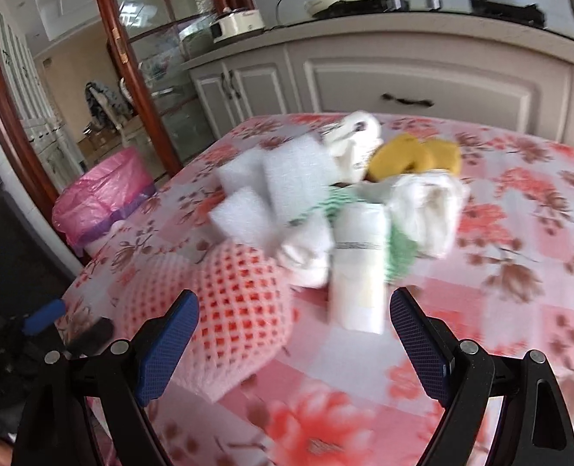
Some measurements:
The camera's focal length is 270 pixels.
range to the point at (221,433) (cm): 15.2
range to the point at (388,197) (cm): 20.6
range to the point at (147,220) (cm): 39.2
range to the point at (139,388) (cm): 6.4
